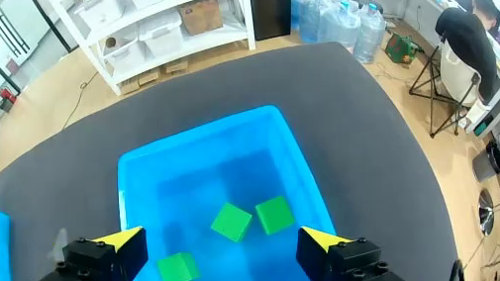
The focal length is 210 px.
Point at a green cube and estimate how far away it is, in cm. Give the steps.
Location: (233, 221)
Endpoints: (218, 214), (246, 230)
Apparent size = √((246 − 218)² + (230 − 214)²) = 32 px
Actual size ≈ 3.0 cm
Depth = focal length × actual size ÷ apparent size = 210 × 3.0 ÷ 32 = 19.7 cm
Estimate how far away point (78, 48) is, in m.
2.20
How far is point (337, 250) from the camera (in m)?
0.07
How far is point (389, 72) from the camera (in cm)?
114.1
